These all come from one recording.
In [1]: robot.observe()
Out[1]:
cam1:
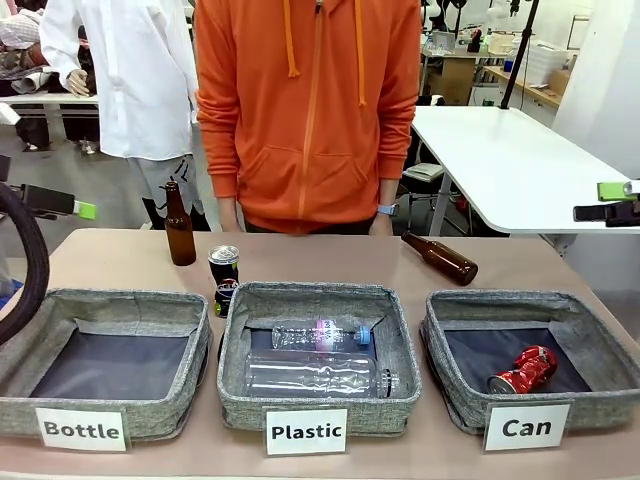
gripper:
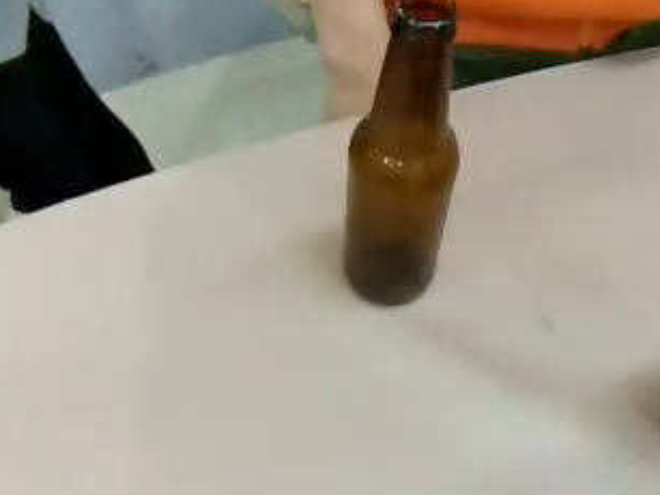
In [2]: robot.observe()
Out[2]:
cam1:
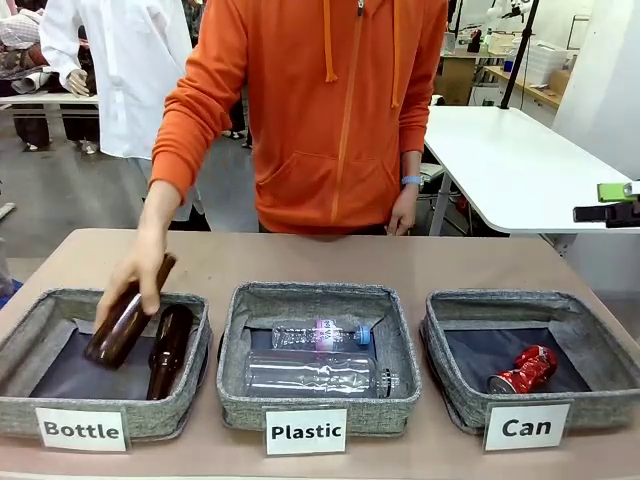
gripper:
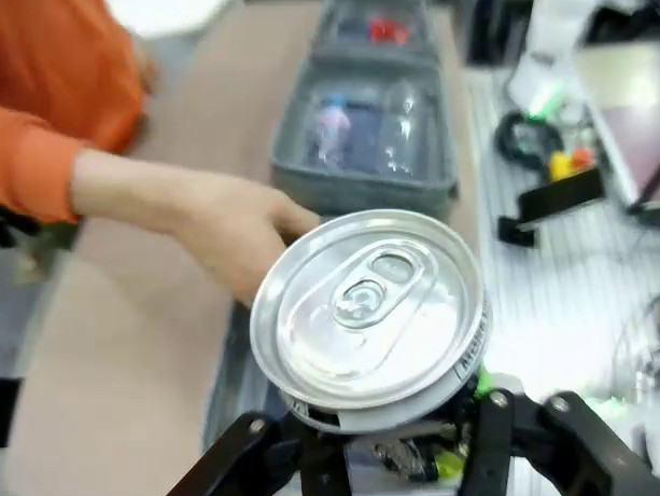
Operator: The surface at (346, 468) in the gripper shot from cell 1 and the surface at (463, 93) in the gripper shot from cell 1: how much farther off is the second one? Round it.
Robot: 15 cm
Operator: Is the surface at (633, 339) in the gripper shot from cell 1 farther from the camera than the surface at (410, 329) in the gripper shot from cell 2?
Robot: yes
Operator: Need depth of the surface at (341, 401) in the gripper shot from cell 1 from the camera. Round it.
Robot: 41 cm
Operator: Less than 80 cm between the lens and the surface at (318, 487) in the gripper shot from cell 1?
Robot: yes
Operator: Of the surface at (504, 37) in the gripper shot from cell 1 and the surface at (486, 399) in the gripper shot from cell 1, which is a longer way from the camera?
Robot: the surface at (504, 37) in the gripper shot from cell 1
